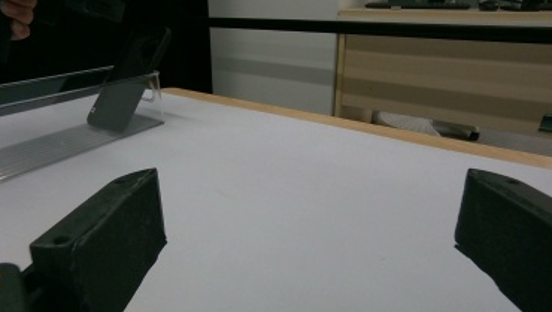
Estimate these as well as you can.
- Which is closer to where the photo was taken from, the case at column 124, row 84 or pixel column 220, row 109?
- the case at column 124, row 84
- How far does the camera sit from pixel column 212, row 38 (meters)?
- 1.798 m
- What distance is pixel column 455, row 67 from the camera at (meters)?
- 1.262 m
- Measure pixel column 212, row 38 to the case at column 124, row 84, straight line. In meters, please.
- 1.506 m
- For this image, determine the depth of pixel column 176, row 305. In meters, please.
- 0.192 m
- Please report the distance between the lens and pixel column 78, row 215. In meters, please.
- 0.070 m
